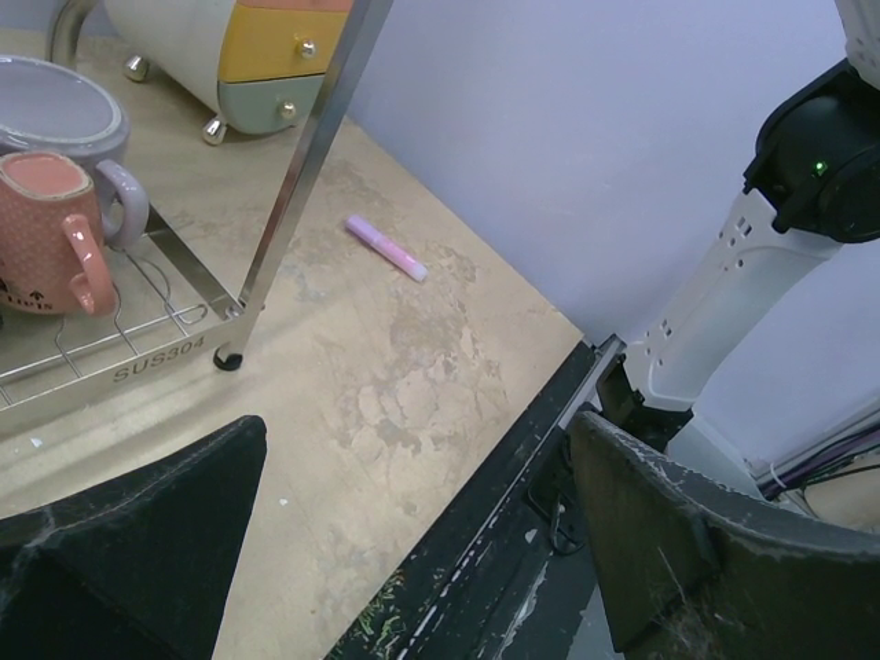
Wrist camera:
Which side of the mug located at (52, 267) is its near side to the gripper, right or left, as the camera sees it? Right.
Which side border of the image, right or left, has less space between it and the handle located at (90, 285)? Left.
